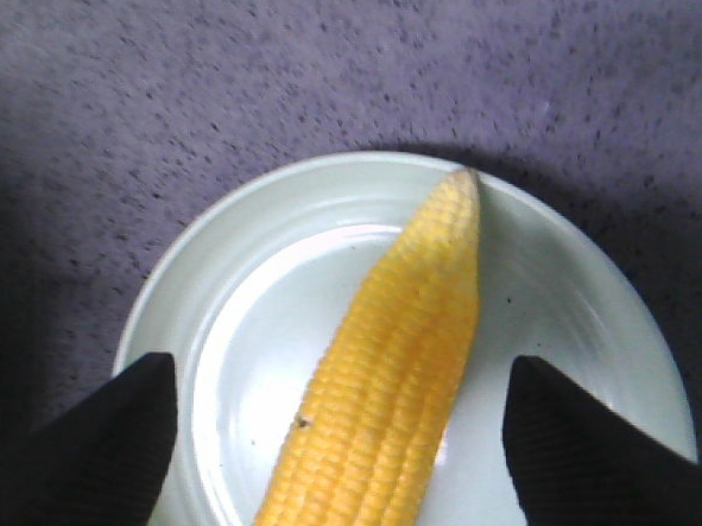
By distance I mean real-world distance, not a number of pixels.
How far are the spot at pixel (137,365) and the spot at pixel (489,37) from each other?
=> 17.7 cm.
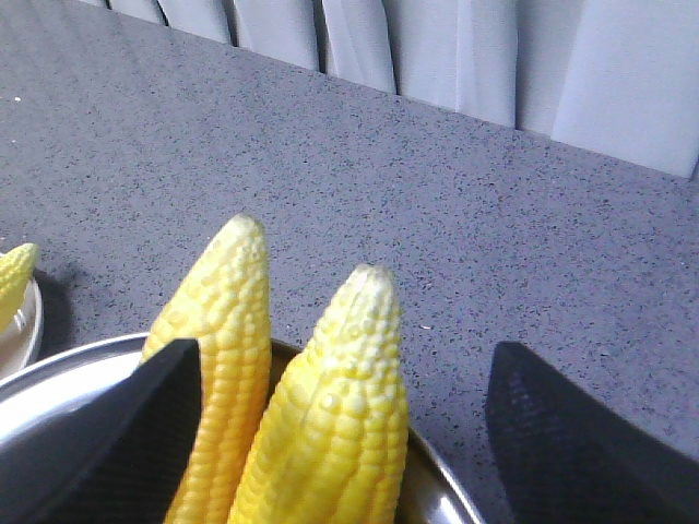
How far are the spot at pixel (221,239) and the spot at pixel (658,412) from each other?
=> 25.2 cm.
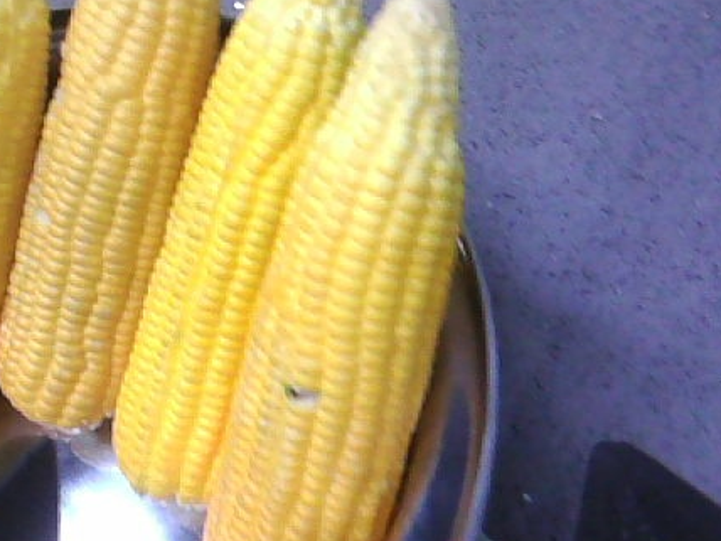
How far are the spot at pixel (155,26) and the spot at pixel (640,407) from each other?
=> 23.9 cm.
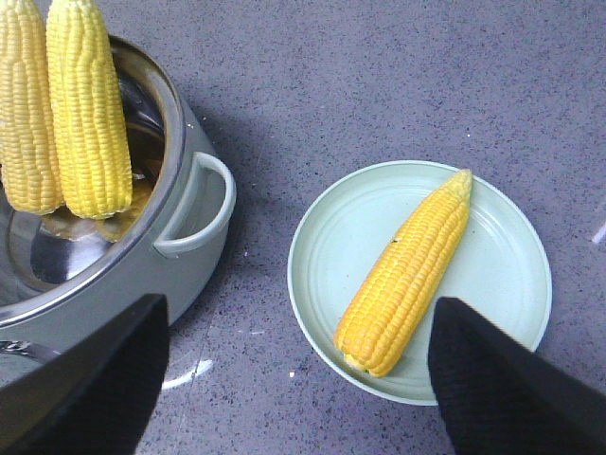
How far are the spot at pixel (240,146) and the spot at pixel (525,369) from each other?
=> 41.3 cm.
